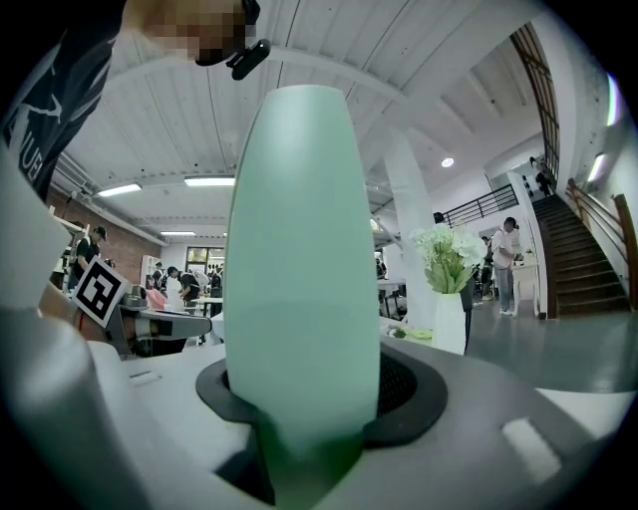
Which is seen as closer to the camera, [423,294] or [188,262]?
[423,294]

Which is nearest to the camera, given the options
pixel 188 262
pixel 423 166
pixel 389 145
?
pixel 389 145

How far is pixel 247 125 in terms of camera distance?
1.421 meters

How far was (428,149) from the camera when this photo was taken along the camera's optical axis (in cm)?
421.6

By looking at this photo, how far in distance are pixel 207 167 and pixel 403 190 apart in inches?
113.90

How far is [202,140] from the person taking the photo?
1.478 m

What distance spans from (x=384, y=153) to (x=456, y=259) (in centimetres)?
167.7

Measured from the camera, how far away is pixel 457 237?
0.196 m

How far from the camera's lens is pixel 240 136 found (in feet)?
5.170

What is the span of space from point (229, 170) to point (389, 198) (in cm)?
254.0

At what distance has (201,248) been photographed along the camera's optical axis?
4.555 m

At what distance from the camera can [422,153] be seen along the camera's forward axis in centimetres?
446.5

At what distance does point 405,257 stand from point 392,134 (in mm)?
1312

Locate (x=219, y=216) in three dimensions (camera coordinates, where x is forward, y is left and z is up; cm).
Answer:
(375.3, 278.2, 113.6)

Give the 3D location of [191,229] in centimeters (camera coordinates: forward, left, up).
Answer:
(391.4, 399.2, 86.1)

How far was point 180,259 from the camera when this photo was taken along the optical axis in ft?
14.364

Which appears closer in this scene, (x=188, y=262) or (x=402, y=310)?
(x=402, y=310)
